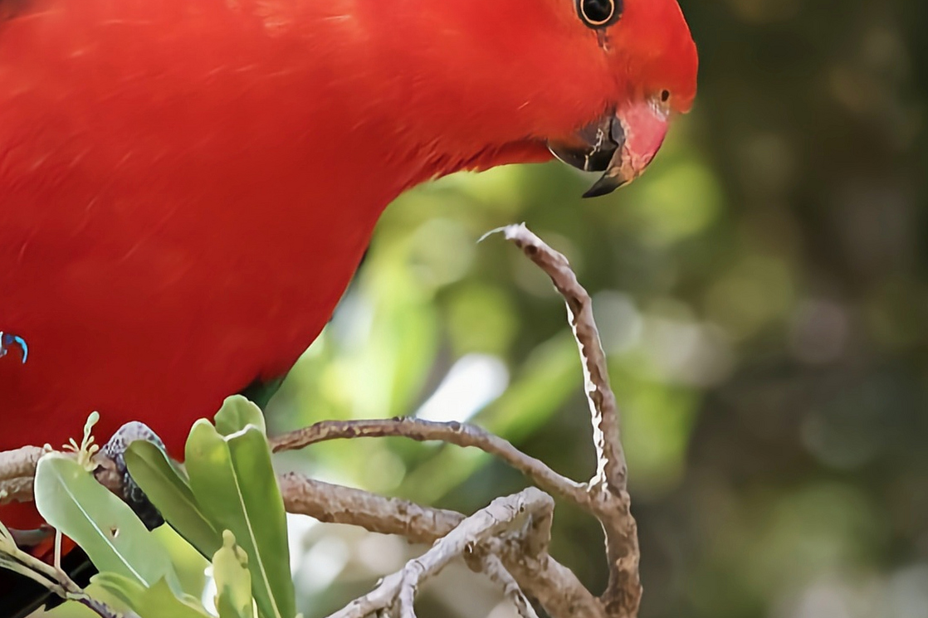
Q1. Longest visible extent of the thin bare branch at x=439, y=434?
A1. ~0.066 metres

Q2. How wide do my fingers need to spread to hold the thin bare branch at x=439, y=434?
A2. ~0.004 metres

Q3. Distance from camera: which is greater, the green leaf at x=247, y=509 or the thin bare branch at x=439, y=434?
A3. The thin bare branch

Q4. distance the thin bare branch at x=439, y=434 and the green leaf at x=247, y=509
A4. ~0.079 metres

